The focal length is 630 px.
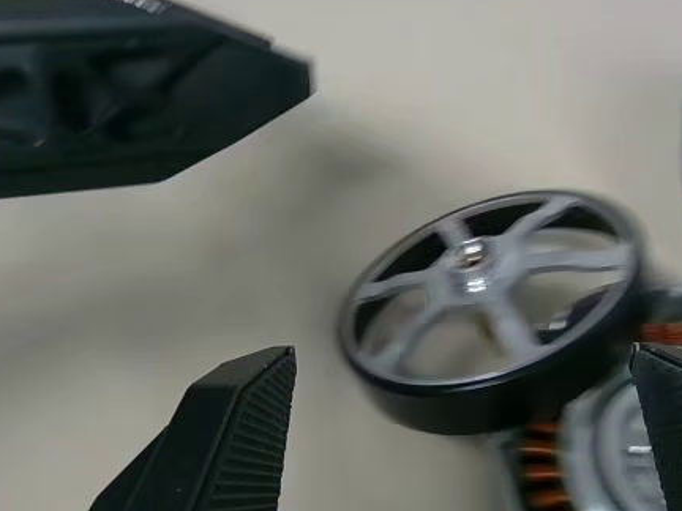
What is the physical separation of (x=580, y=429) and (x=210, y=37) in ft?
0.372

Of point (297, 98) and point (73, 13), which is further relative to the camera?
point (297, 98)

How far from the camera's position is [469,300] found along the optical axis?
0.492 ft

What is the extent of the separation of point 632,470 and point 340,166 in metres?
0.148

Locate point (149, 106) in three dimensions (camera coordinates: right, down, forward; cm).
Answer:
(-3.6, -2.8, 12.3)

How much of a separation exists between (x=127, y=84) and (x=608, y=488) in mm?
126

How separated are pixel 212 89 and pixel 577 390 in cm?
10.1

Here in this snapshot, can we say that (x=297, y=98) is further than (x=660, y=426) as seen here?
Yes

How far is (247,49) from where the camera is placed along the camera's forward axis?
0.410 ft

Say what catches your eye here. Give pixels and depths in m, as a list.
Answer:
- rotor (493,306): 0.146 m

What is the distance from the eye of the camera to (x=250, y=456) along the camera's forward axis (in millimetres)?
75

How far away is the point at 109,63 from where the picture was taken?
0.377 ft

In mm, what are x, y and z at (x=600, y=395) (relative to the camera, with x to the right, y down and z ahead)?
(61, 33, 141)

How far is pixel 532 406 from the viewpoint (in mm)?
134

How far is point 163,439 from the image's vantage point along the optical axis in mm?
70

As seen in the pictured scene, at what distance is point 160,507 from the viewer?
0.061 metres

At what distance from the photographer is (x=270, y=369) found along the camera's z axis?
89 mm

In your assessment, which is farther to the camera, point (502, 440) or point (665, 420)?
point (502, 440)
